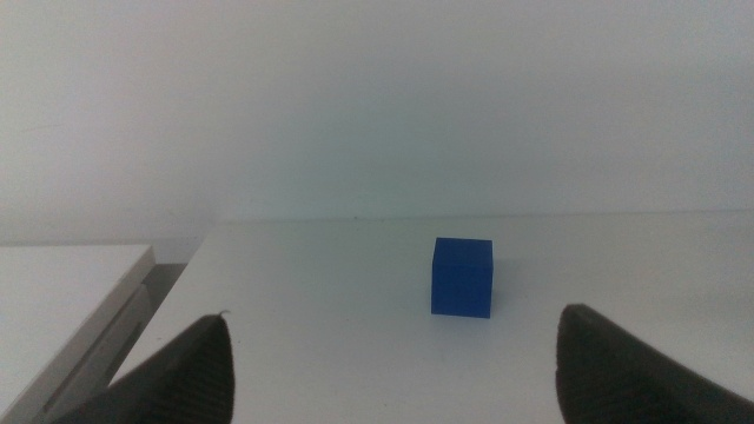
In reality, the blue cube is 5 centimetres wide.
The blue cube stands 5 centimetres high.
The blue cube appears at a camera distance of 44 centimetres.
